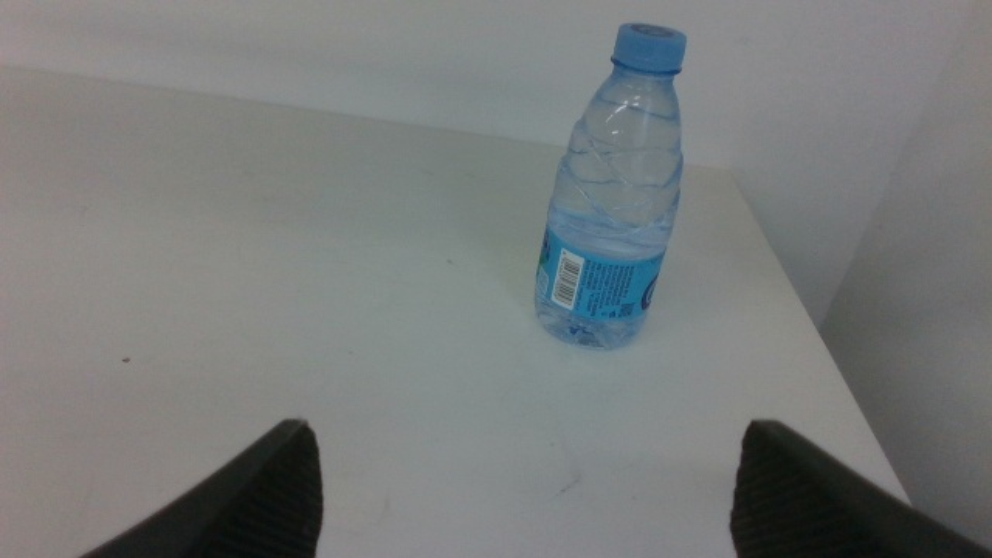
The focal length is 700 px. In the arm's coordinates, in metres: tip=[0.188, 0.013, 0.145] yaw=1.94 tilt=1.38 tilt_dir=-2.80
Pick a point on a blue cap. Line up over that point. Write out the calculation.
Blue cap: at (648, 51)
Going straight down, the gripper lands: below the image
Offset right in the image ≈ 0.056 m
Offset up in the image ≈ 0.228 m
Image right, in the arm's axes = (cos(yaw), sin(yaw)) = (cos(1.94), sin(1.94)) = (-0.361, 0.933)
Image up, in the arm's axes = (-sin(yaw), cos(yaw)) = (-0.933, -0.361)
Move = offset right · image right + offset up · image up = 0.056 · (-0.361, 0.933) + 0.228 · (-0.933, -0.361) = (-0.233, -0.030) m
New position = tip + move = (0.188, 0.013) + (-0.233, -0.030) = (-0.045, -0.017) m
Distance to move = √((-0.233)² + (-0.030)²) = 0.235 m
Lined up before moving (within 0.02 m)? 0.235 ≥ 0.02, so no
